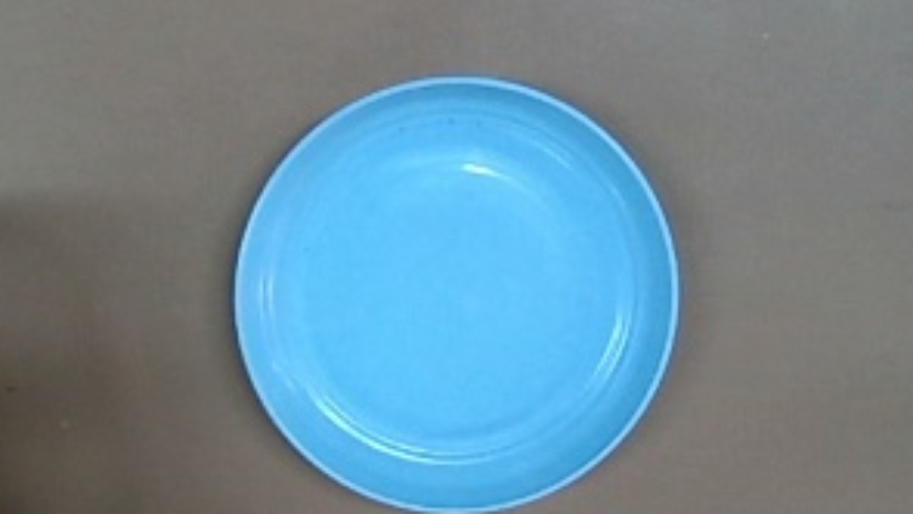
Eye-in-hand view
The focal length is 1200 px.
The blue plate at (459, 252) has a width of 20 centimeters.
